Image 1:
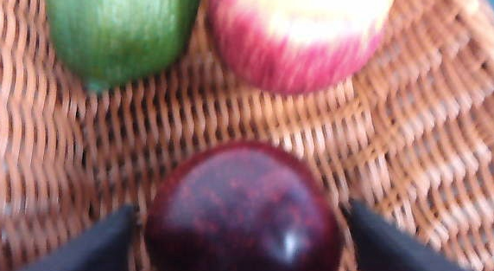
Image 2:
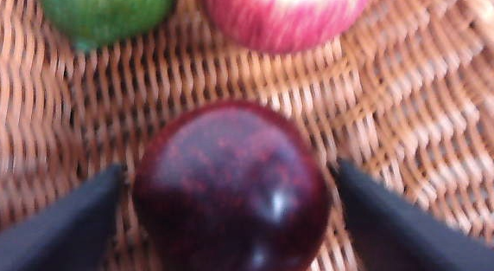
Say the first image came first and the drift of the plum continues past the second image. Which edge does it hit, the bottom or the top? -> the top
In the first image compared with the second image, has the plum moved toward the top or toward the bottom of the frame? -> toward the bottom
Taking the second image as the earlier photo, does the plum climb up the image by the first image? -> no
